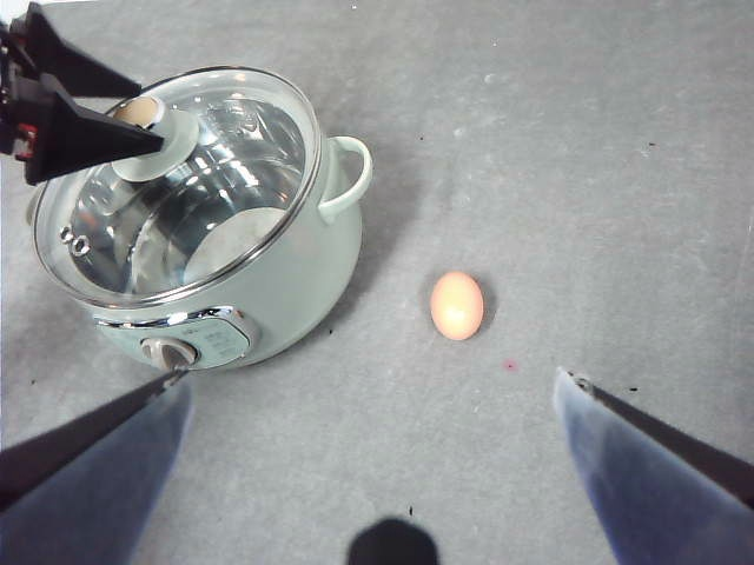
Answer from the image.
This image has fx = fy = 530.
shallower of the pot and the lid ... The pot
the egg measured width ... 1.7 in
